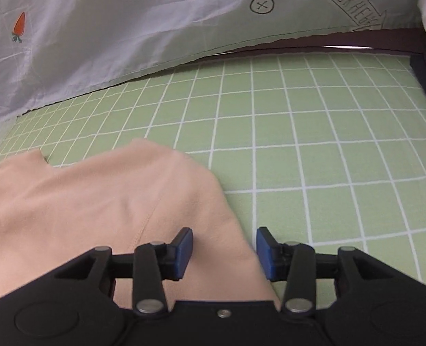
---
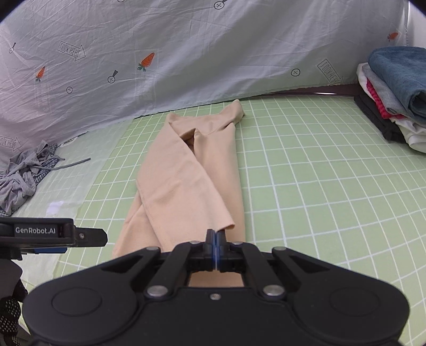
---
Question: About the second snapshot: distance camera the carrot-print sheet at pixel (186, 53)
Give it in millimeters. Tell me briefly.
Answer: I'd say 469 millimetres.

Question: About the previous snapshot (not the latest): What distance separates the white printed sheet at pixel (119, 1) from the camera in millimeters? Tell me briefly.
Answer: About 280 millimetres.

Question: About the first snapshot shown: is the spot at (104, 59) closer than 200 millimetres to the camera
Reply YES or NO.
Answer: NO.

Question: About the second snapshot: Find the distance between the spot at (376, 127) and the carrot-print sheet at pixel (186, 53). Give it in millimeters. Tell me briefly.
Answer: Approximately 557 millimetres.

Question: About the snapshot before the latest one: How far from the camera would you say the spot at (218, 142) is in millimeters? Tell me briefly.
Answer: It's 237 millimetres away.

